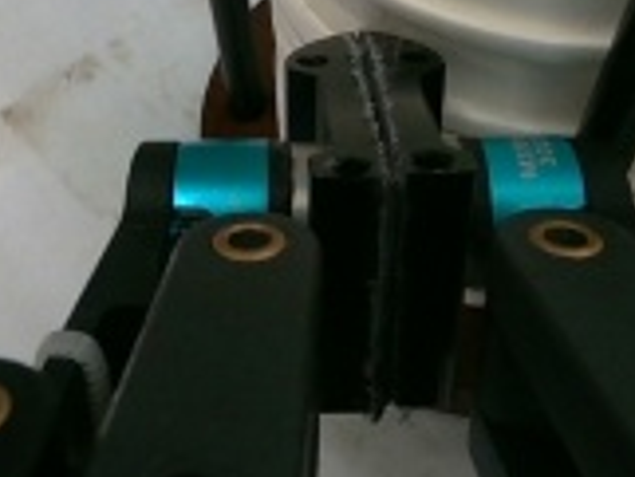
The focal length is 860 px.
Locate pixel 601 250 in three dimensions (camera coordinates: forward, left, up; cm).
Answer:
(7.1, -2.3, -0.1)

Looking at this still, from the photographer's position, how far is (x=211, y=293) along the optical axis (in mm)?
66

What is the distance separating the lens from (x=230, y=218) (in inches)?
2.97

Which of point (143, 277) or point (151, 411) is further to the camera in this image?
point (143, 277)

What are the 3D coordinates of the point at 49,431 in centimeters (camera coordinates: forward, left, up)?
(5.7, 1.8, -1.3)

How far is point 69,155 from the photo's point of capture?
16.7 cm

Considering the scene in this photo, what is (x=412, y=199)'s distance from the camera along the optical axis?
8.0 centimetres

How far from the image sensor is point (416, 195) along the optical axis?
0.080 metres

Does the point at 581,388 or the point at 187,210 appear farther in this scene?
the point at 187,210

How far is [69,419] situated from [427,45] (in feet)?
0.202

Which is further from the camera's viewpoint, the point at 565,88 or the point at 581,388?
the point at 565,88

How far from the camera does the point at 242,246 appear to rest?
0.244 ft

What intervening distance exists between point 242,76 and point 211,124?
15 millimetres

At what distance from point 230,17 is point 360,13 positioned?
0.156 ft

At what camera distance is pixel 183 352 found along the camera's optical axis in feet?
0.198

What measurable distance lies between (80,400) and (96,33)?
134 mm

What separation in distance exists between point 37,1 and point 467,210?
14.5 cm

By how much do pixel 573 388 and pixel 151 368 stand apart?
1.16 inches

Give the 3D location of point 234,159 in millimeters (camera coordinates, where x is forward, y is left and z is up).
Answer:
(88, 9, 8)

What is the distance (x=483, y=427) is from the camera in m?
0.086

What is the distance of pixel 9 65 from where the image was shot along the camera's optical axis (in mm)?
180
